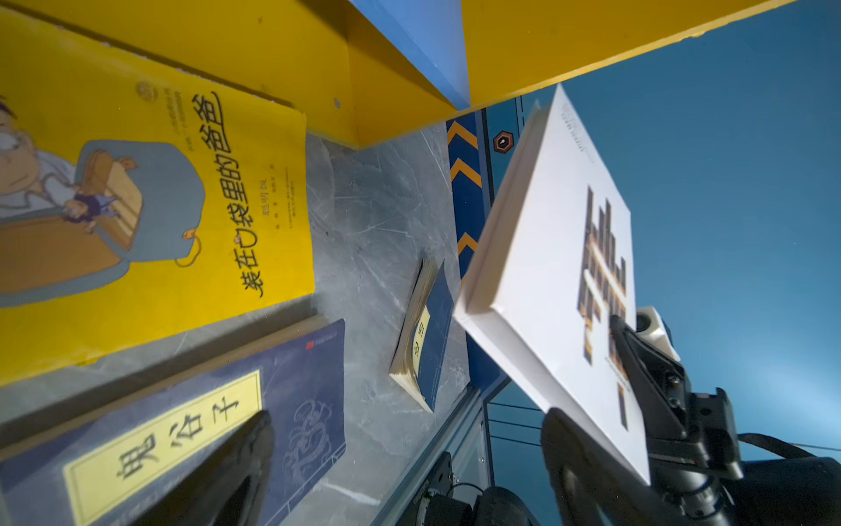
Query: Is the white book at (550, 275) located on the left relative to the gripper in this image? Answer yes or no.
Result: No.
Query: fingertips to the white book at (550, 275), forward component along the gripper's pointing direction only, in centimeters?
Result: Approx. 9.0 cm.
